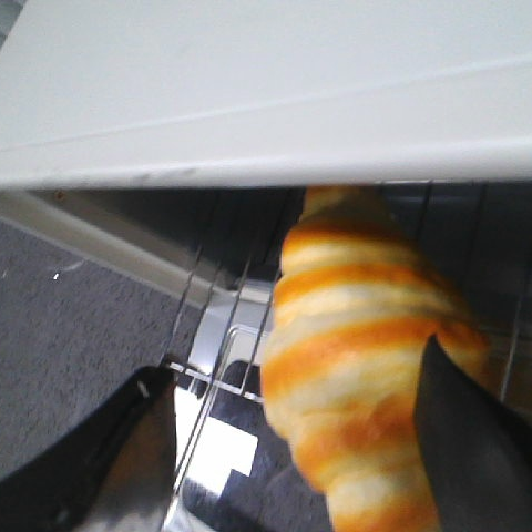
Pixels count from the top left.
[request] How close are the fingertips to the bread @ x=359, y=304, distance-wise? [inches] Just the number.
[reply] 2.2
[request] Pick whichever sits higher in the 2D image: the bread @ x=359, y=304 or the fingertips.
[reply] the bread @ x=359, y=304
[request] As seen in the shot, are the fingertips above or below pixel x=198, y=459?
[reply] above
